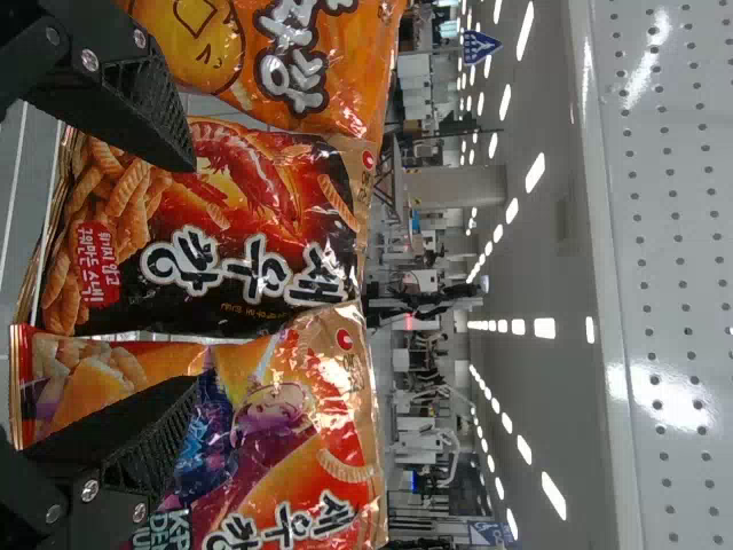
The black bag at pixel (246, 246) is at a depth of 29.6 centimetres.
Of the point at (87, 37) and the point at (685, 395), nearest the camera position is the point at (87, 37).
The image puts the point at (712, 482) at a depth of 28.2 centimetres.
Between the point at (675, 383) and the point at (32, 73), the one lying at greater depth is the point at (675, 383).
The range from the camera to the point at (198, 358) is 26.9 centimetres.
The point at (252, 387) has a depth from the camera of 27.2 centimetres.
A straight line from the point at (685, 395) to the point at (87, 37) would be 35.8 centimetres long.
